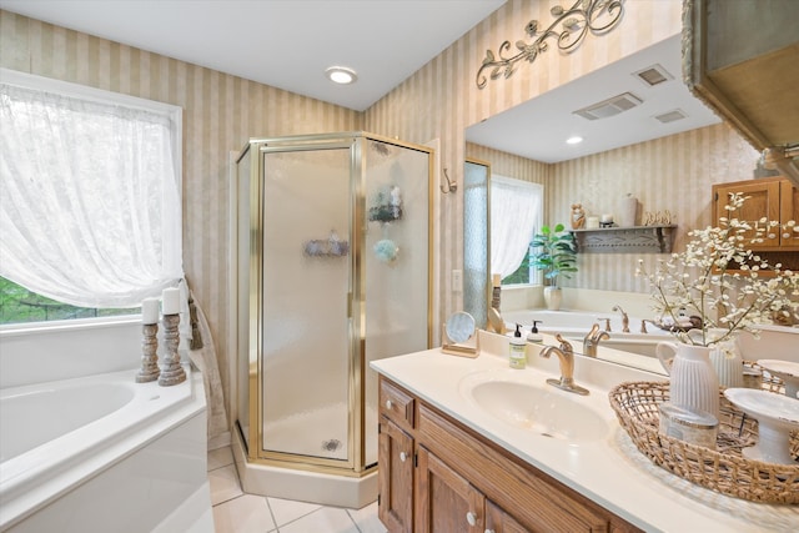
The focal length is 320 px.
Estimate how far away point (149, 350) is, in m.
1.81
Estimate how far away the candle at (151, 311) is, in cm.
178.1
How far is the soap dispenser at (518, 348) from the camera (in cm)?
140.2
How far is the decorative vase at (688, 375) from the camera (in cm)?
75.8
